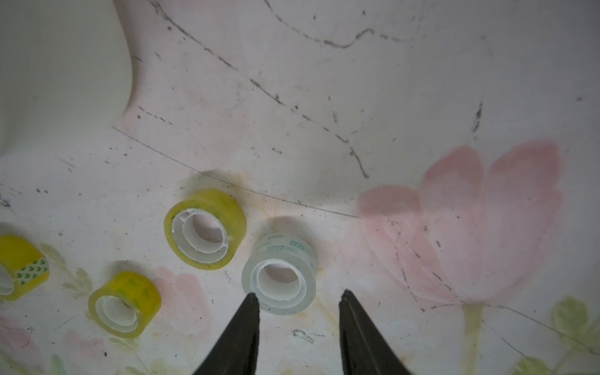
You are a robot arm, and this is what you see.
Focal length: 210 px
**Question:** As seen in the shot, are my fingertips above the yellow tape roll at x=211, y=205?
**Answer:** No.

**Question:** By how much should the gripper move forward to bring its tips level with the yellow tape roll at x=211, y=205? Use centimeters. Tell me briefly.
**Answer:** Looks like 3.9 cm.

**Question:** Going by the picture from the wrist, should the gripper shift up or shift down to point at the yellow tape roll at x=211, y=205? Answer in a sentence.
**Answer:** It has to go up to point at the yellow tape roll at x=211, y=205.

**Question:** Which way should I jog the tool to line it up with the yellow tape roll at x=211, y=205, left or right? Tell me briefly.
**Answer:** Left, no doubt.

